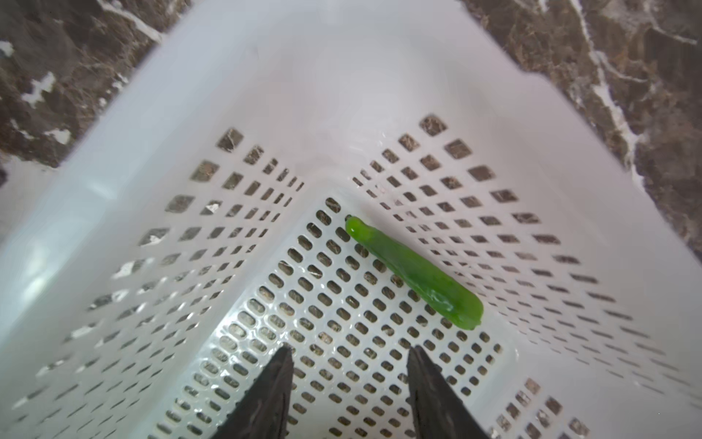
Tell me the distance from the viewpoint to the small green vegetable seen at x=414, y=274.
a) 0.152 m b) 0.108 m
a
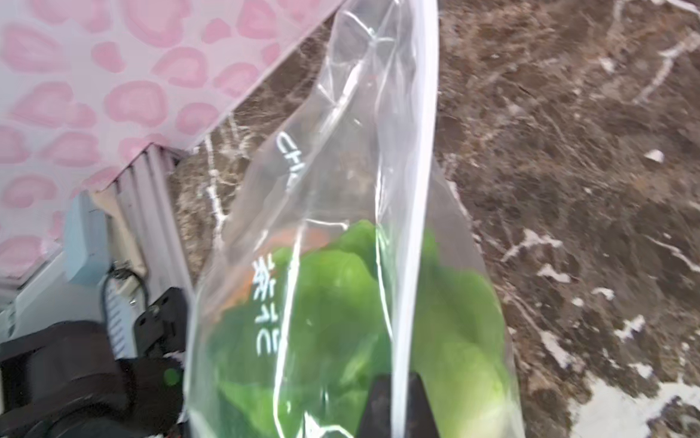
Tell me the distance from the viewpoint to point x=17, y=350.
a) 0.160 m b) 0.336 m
b
